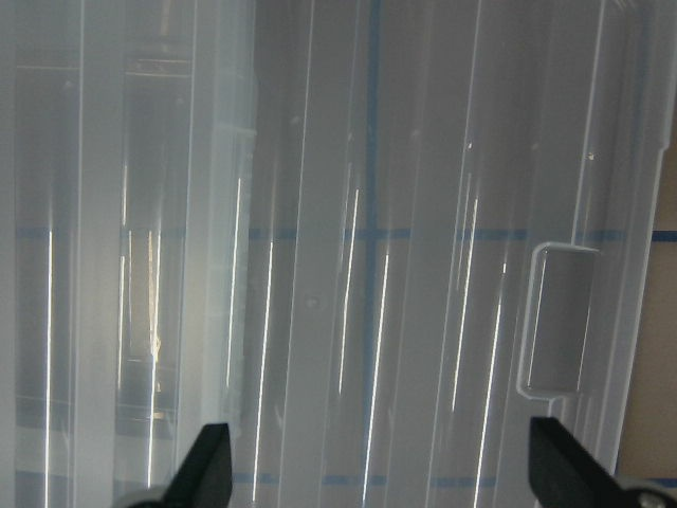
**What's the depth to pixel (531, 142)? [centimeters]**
Approximately 44 centimeters.

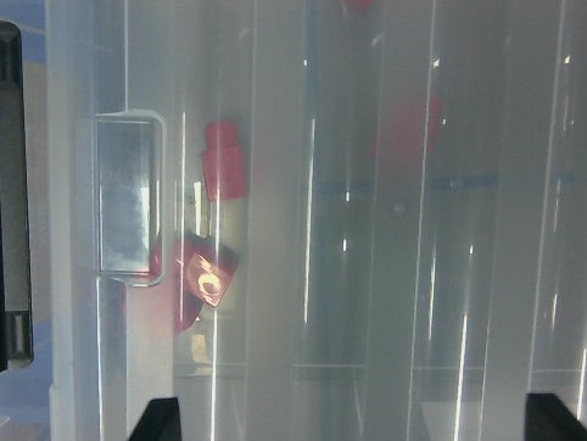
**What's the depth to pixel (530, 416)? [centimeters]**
Approximately 14 centimeters.

